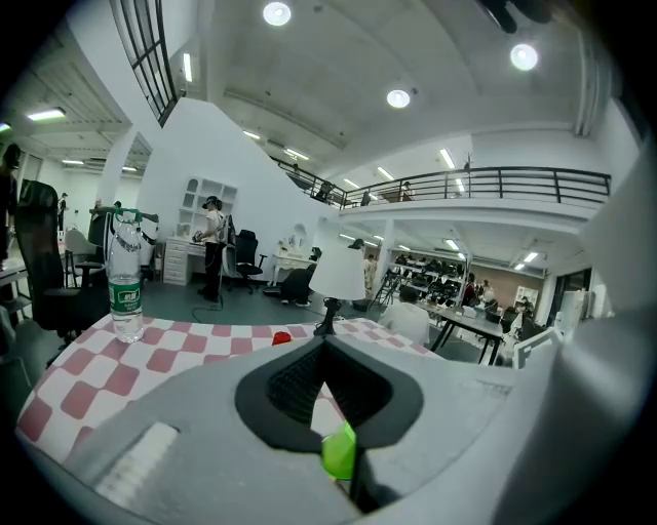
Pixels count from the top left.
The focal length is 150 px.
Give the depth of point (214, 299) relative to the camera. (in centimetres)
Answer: 203 centimetres
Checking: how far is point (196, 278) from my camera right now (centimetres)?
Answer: 257 centimetres
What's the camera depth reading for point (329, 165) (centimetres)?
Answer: 730 centimetres
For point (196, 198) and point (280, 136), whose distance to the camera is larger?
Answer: point (280, 136)
